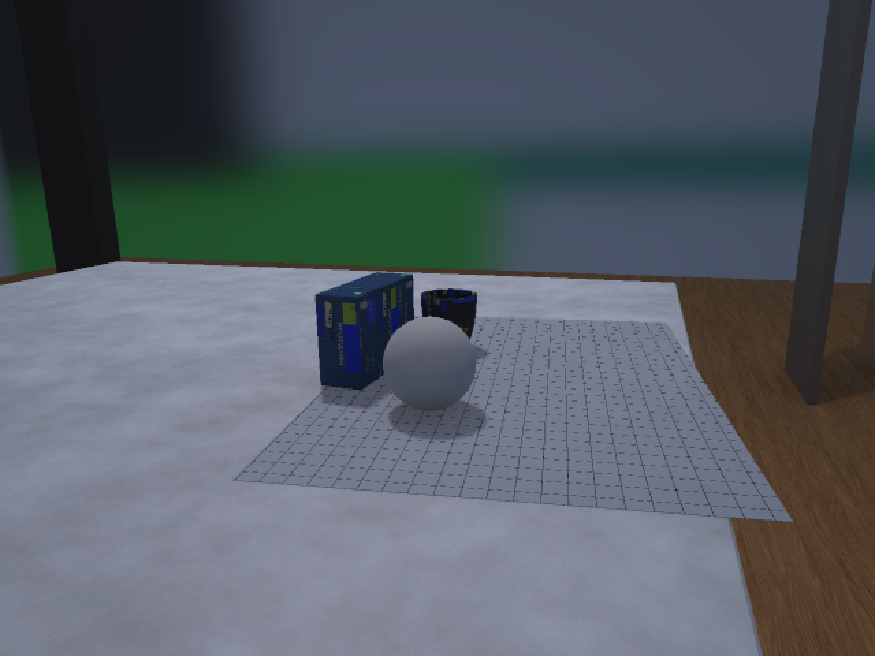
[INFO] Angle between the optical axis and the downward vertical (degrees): 76
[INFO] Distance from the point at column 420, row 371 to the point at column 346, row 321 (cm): 9.6
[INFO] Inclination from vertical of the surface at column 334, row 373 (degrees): 0
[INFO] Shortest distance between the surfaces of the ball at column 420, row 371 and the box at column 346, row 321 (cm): 3.3
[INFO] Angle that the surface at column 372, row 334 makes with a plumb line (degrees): 0
